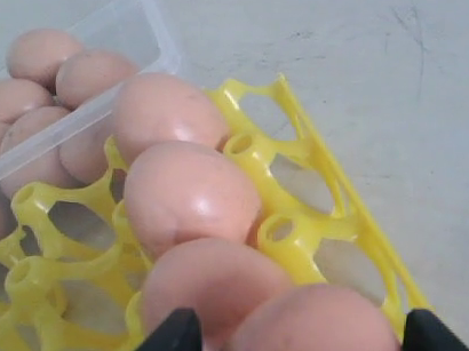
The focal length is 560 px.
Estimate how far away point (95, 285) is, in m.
0.236
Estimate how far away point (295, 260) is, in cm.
17.1
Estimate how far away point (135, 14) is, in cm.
44.1
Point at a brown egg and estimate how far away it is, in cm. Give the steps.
Location: (187, 193)
Edges: (125, 206), (252, 183)
Size in the image = sqrt((252 - 125)^2 + (206 - 183)^2) = 129 px
True size: about 4.1 cm
Depth = focal length * true size / size in the image = 560 * 4.1 / 129 = 17.8 cm
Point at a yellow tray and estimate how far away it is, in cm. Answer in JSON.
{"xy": [39, 319], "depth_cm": 21.4}
